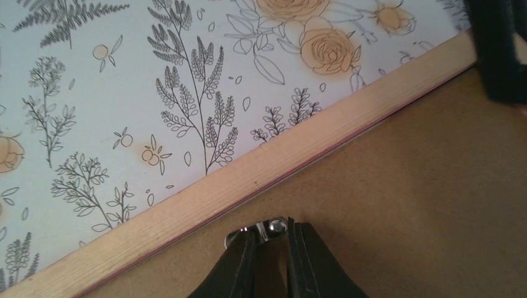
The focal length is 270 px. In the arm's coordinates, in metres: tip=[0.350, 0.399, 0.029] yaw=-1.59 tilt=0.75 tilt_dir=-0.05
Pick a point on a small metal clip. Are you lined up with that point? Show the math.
Small metal clip: pixel (271, 228)
Where the gripper would land if lowered straight down: (269, 245)
Offset right in the picture ≈ 0.001 m
Offset up in the picture ≈ 0.007 m
Picture right, in the arm's axes = (cos(yaw), sin(yaw)) = (cos(-1.59), sin(-1.59)) = (-0.019, -1.000)
Picture up, in the arm's axes = (-sin(yaw), cos(yaw)) = (1.000, -0.019)
Move = offset right · picture right + offset up · picture up = 0.001 · (-0.019, -1.000) + 0.007 · (1.000, -0.019) = (0.007, -0.001) m
Target = tip + move = (0.350, 0.399) + (0.007, -0.001) = (0.357, 0.398) m
Length of the move = √(0.007² + (-0.001)²) = 0.007 m
Lined up (within 0.02 m)? 0.007 < 0.02, so yes
